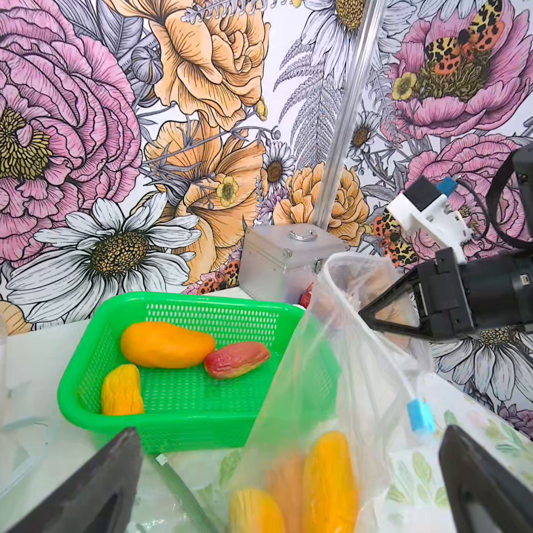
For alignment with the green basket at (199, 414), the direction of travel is left.
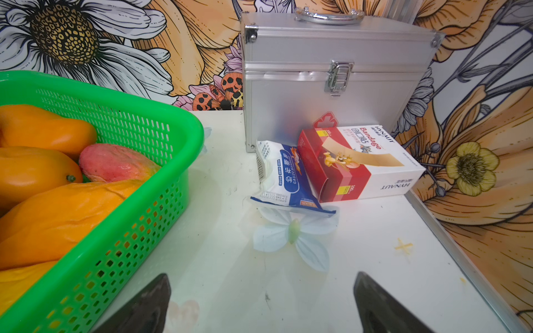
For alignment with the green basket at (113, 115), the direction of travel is left.
